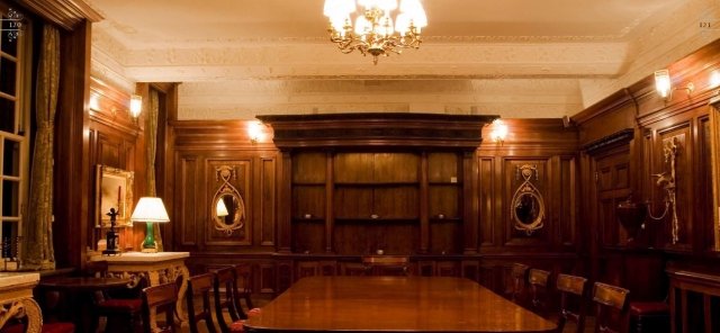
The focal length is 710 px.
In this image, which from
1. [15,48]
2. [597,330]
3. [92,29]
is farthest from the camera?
[92,29]

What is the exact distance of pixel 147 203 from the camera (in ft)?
25.8

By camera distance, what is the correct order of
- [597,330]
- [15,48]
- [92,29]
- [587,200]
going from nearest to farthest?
[597,330] → [15,48] → [92,29] → [587,200]

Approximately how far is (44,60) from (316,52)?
117 inches

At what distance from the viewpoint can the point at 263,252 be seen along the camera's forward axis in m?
9.71

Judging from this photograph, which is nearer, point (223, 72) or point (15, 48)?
point (15, 48)

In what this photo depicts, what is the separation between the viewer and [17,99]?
20.1ft

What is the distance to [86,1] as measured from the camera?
6613 mm

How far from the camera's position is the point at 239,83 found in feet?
33.5

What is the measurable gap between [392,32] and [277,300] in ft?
6.92

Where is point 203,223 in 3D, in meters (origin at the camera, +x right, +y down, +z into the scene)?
(-2.19, 0.79, 9.85)

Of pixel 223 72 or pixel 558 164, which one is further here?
pixel 558 164

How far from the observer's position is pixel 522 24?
743cm

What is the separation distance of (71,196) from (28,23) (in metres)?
1.59

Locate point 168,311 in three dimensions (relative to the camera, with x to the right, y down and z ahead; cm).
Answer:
(-95, 72, 350)

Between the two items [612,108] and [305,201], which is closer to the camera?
[612,108]

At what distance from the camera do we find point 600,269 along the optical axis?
8.81 metres

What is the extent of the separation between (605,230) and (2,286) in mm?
6849

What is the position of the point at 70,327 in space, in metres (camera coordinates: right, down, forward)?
(-2.11, 1.17, 5.12)

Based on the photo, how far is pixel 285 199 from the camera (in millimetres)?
9445

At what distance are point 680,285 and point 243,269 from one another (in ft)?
12.5

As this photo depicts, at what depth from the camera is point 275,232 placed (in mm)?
9672

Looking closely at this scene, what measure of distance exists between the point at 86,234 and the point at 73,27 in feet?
6.30
